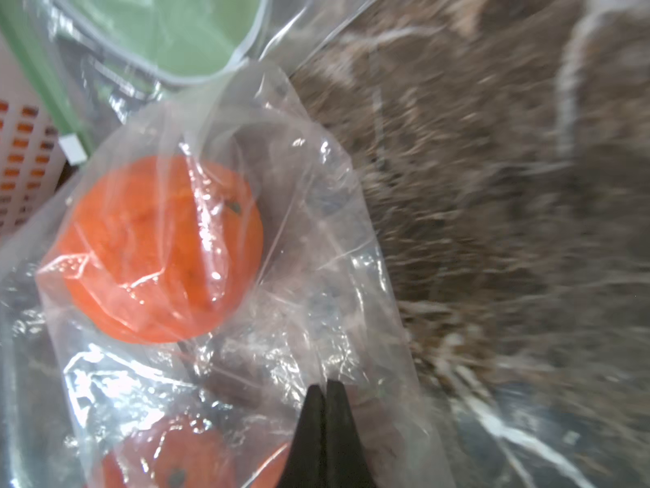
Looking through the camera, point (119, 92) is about 14.2 centimeters away.
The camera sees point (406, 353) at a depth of 11.7 centimeters.
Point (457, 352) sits 11.1 centimeters from the camera.
